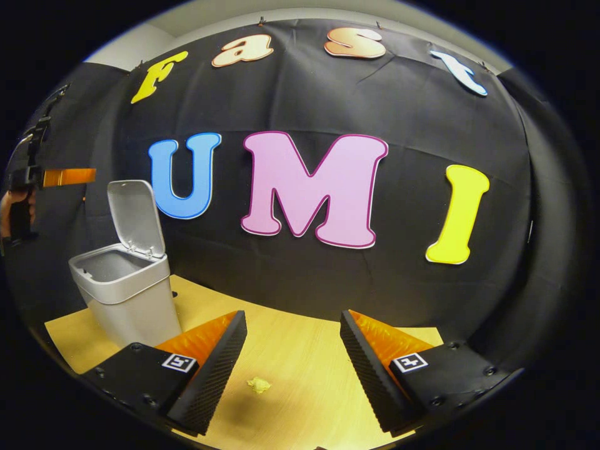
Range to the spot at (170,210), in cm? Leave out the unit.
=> 56.5
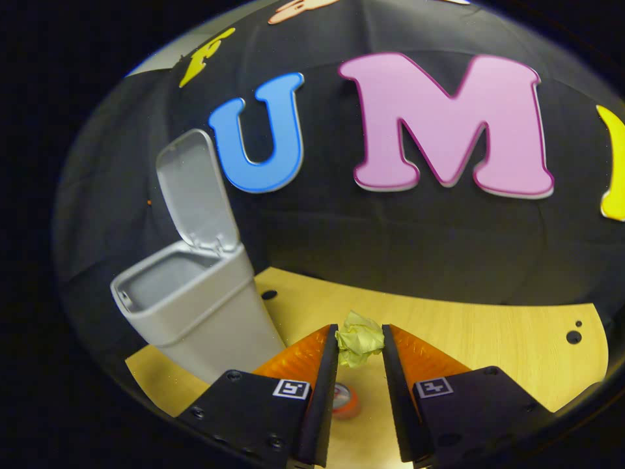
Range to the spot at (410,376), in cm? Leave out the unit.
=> 6.5
